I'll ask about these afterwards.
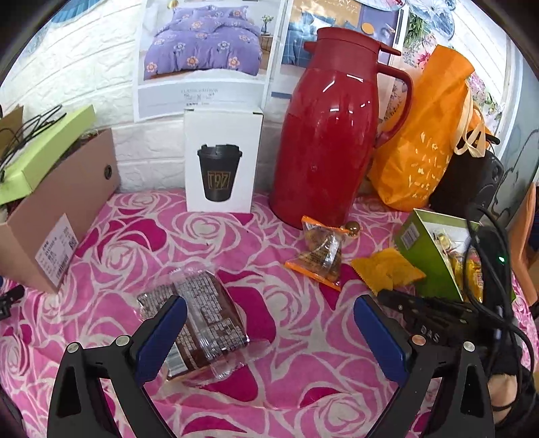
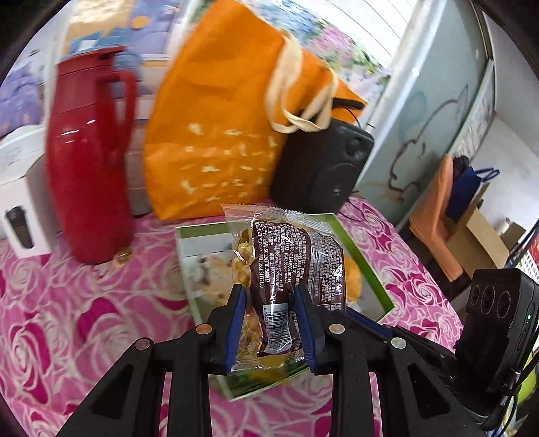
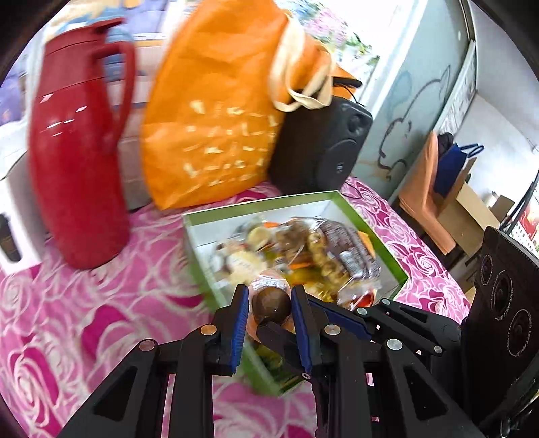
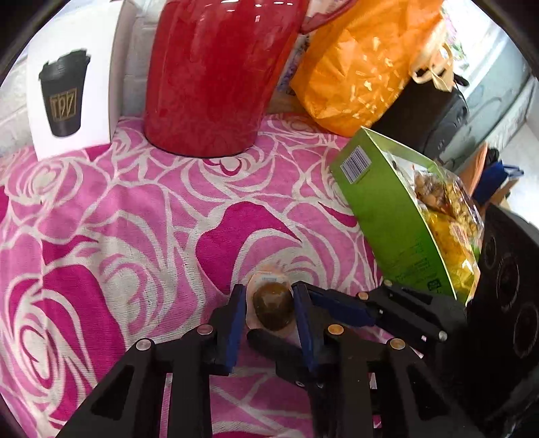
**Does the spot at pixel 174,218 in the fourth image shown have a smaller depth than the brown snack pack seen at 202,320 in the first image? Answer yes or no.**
Yes

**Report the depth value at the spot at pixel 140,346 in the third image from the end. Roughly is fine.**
0.06 m

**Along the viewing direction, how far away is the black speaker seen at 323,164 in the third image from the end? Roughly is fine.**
0.31 m

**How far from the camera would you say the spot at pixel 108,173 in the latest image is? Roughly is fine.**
0.12 m

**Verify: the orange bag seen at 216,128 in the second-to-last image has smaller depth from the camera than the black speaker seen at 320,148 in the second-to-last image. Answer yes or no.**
Yes

